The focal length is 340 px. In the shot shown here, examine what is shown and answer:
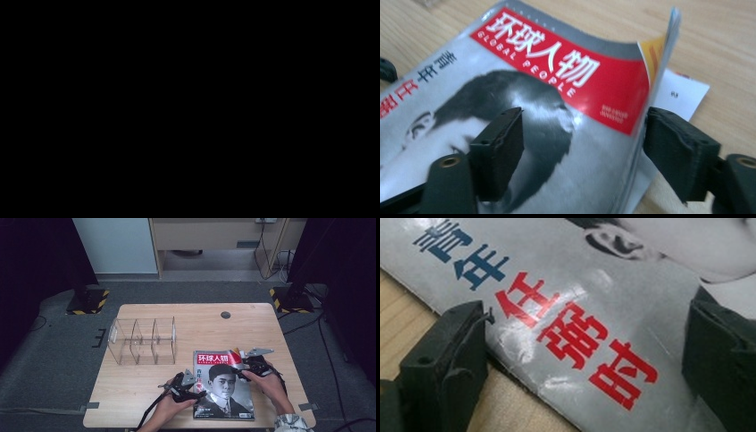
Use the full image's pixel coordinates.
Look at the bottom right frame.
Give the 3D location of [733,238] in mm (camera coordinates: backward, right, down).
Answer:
(-138, 67, -35)

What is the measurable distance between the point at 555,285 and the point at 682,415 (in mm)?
57

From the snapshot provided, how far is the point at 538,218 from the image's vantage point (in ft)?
0.43

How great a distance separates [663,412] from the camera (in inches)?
3.53

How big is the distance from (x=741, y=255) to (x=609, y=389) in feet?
0.26

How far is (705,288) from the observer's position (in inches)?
4.49

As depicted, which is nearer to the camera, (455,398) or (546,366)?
(455,398)

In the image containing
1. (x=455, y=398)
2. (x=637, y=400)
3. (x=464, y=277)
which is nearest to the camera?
(x=455, y=398)

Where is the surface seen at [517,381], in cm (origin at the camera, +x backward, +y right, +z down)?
(-10.6, -1.6, 1.8)

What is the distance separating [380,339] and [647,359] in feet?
0.28

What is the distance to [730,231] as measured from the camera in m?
0.14

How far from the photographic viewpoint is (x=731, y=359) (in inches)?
2.97

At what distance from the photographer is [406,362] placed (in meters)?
0.06

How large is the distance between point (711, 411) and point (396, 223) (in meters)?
0.12

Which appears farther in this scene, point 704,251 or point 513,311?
point 704,251

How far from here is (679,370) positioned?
9.6 cm

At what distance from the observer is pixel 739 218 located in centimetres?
14.3
